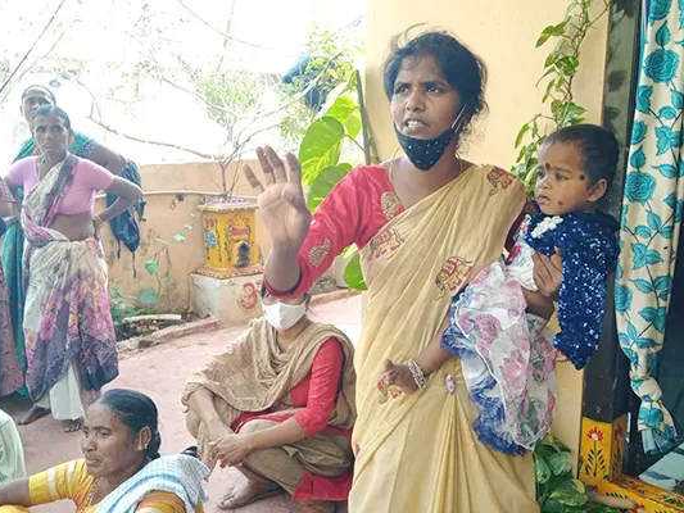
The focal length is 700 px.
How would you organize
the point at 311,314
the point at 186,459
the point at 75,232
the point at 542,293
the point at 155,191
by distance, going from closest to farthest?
1. the point at 542,293
2. the point at 186,459
3. the point at 311,314
4. the point at 75,232
5. the point at 155,191

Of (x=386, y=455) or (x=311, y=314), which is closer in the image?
(x=386, y=455)

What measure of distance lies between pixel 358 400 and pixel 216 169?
5.20 m

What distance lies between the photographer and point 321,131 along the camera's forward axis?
3582mm

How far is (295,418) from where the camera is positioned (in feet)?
9.45

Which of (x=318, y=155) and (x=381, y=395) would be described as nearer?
(x=381, y=395)

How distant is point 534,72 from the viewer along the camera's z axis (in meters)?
2.90

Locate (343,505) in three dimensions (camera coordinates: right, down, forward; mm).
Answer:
(6, 1113, 3119)

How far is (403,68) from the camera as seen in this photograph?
1.80 meters

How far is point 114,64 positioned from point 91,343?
12.3 ft

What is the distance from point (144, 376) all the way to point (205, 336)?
1.11 metres

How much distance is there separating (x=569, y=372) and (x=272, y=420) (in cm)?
124

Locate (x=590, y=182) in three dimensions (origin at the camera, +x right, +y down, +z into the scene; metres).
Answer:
(0.63, -0.19, 1.78)

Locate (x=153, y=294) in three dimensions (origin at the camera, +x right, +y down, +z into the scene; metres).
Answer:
(-1.69, 0.34, 6.28)

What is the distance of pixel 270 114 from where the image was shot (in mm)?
6813

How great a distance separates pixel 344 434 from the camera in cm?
308

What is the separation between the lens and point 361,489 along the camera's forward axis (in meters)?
1.80

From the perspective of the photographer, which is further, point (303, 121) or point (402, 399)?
point (303, 121)

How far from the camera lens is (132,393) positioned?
228cm

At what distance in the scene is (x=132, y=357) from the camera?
543cm

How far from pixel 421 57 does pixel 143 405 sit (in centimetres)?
137

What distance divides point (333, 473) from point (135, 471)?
3.44 ft

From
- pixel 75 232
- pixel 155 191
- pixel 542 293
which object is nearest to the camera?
pixel 542 293
